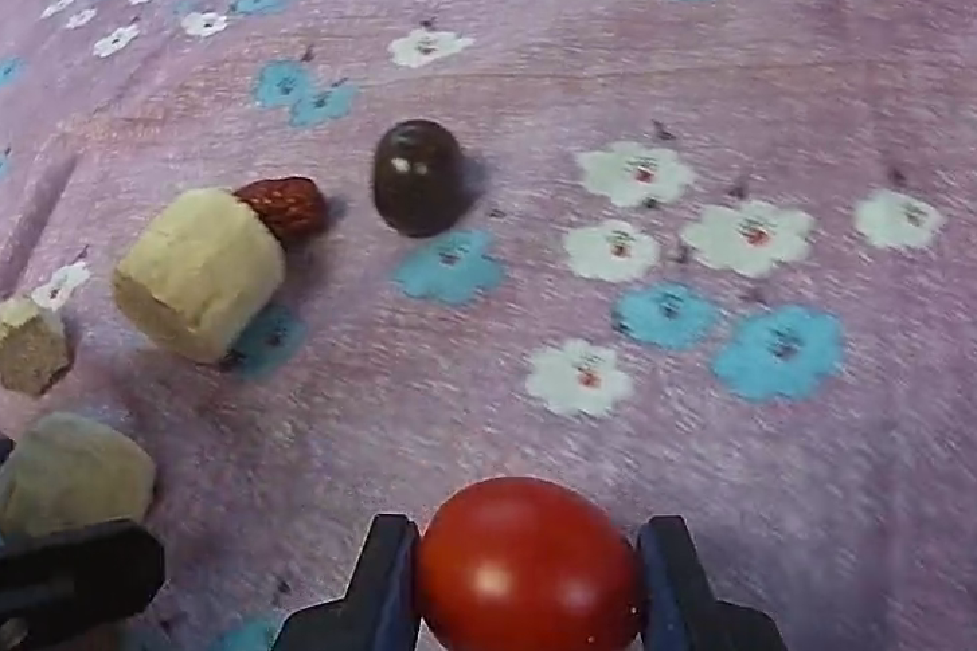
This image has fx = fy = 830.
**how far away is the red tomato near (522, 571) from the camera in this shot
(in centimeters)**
10.3 cm

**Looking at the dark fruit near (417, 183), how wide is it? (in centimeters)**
2.3 cm

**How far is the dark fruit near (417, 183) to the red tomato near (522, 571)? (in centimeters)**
11.0 cm

